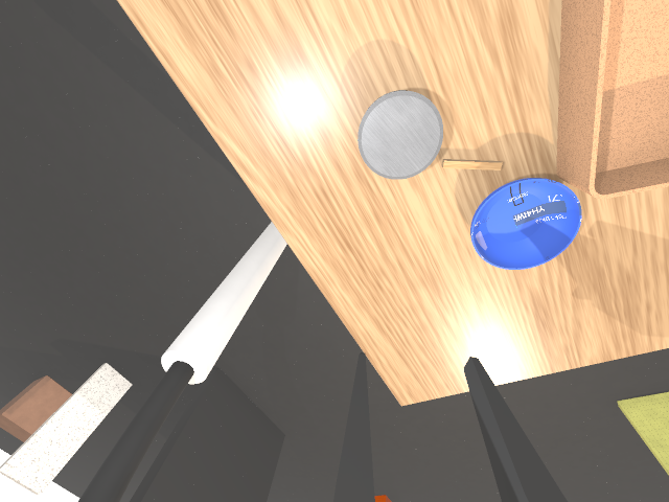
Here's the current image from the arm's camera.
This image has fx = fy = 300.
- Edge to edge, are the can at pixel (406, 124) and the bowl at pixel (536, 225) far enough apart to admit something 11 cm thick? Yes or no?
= No
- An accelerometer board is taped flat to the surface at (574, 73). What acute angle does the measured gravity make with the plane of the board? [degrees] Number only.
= 0
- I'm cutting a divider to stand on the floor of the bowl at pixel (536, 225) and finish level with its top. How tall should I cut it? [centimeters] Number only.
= 3
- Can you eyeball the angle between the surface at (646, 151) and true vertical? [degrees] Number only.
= 90
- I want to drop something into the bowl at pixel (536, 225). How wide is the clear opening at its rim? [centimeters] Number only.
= 11
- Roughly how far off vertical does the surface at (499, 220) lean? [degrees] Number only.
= 90
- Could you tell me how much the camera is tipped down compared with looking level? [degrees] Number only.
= 60
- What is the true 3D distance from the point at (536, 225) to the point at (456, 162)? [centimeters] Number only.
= 13
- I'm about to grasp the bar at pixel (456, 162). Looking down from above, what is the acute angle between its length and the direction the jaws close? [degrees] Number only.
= 1
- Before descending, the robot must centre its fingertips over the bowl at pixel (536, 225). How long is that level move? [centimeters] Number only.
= 15
